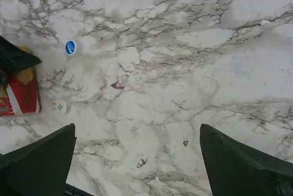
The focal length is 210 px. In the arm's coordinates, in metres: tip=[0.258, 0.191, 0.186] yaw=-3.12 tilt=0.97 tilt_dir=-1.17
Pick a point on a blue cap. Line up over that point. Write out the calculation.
Blue cap: pixel (70, 47)
Spot straight below the gripper: (199, 115)
Error right in the picture ~ -0.228 m
Error up in the picture ~ 0.121 m
Picture right, in the arm's axes = (cos(yaw), sin(yaw)) = (cos(-3.12), sin(-3.12)) = (-1.000, -0.022)
Picture up, in the arm's axes = (-sin(yaw), cos(yaw)) = (0.022, -1.000)
Move = error right * picture right + error up * picture up = -0.228 * (-1.000, -0.022) + 0.121 * (0.022, -1.000) = (0.231, -0.116) m
Target = tip + move = (0.258, 0.191) + (0.231, -0.116) = (0.489, 0.075) m
Length of the move = sqrt(0.231**2 + (-0.116)**2) = 0.258 m
Lined up before the move (within 0.02 m)? 0.258 >= 0.02, so no
